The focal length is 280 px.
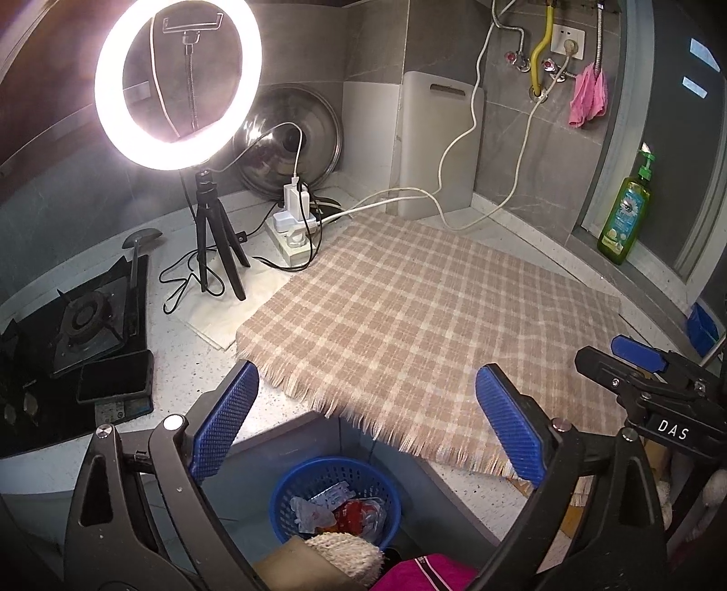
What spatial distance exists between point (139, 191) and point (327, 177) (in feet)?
1.724

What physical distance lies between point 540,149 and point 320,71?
1.927 feet

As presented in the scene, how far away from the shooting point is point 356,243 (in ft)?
1.800

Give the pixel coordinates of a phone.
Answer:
(116, 375)

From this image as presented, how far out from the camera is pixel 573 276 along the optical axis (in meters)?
0.558

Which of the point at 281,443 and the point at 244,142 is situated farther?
the point at 244,142

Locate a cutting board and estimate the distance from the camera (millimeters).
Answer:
[436,146], 577 millimeters

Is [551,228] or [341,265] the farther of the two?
[551,228]

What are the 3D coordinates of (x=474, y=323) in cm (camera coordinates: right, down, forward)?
(17.4, 5.7, 41.7)

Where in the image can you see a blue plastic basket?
(296, 489)

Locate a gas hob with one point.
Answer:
(87, 318)

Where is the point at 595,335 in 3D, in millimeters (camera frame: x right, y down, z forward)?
(428, 88, 384)

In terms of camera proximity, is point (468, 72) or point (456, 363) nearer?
point (456, 363)

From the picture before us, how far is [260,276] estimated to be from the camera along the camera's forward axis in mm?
470

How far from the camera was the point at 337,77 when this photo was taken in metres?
0.589

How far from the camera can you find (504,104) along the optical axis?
21.54 inches

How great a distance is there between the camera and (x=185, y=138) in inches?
10.04

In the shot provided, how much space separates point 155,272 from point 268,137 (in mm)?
396

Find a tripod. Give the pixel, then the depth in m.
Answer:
[207,198], 0.336 m

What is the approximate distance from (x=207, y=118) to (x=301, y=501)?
0.728 meters

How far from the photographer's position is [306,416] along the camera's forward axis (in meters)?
0.310

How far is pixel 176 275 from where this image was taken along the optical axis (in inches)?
18.20
